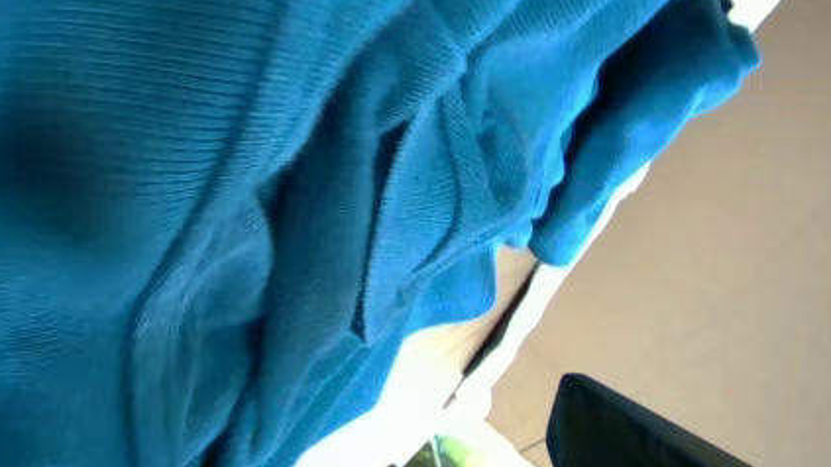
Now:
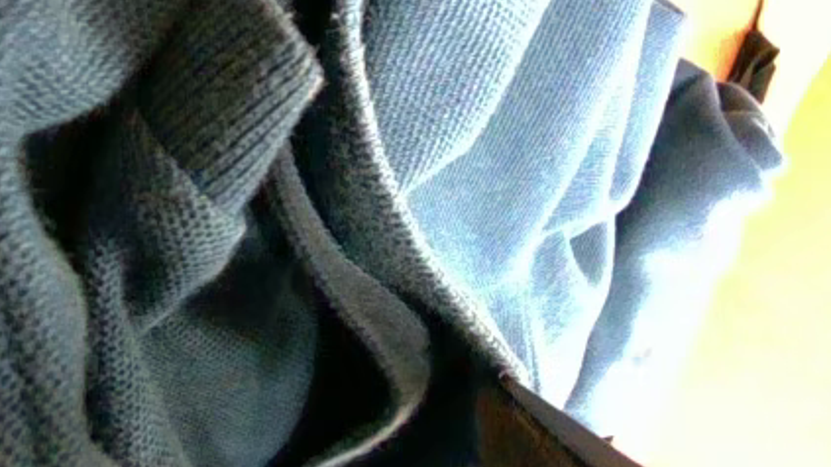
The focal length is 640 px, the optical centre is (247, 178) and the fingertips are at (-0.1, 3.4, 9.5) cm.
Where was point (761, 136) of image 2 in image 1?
[747, 42]
